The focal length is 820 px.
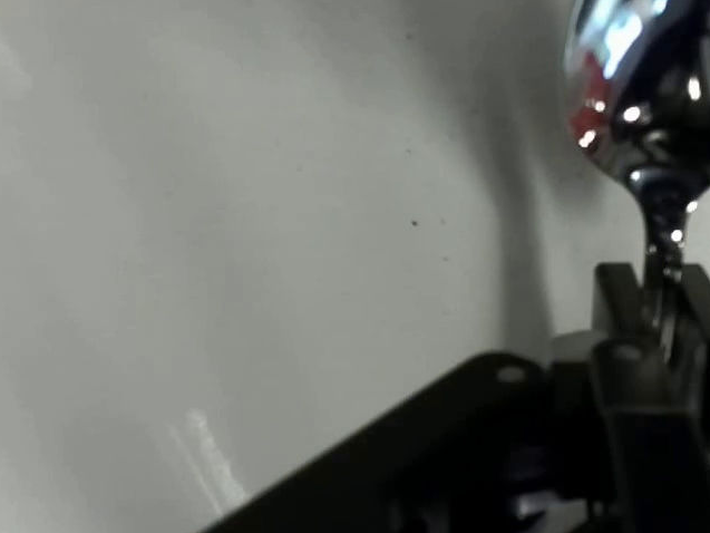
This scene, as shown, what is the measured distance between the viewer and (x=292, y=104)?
0.205 meters

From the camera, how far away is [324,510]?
0.315ft

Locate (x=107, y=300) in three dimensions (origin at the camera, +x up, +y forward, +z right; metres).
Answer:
(-0.010, 0.255, -0.070)

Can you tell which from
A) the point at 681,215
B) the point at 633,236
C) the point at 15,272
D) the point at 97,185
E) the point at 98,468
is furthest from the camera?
the point at 98,468

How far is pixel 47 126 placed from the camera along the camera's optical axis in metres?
0.233

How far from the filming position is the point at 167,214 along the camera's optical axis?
233 mm

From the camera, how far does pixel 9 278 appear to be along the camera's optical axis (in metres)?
0.263

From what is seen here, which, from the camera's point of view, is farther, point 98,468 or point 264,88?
point 98,468

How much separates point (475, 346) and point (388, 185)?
5.0 cm

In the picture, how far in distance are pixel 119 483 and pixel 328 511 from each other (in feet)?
0.705

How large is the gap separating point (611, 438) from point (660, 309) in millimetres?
66

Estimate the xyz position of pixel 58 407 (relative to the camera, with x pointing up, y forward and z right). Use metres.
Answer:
(-0.045, 0.284, -0.093)

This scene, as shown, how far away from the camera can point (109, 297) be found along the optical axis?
25.5 centimetres

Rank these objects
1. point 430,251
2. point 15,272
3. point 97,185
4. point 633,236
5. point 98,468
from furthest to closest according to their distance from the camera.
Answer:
point 98,468
point 15,272
point 97,185
point 430,251
point 633,236

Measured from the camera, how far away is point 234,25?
20.0 cm

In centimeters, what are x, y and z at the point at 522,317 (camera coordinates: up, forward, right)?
(-1.3, 21.1, 4.4)

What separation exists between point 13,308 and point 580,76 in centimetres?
19.4

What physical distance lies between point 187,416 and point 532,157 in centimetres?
14.1

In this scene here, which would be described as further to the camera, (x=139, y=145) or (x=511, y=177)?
(x=139, y=145)

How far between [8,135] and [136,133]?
0.126ft

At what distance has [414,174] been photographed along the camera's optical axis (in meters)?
0.203

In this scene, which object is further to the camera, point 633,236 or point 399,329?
point 399,329

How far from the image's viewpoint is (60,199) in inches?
9.56
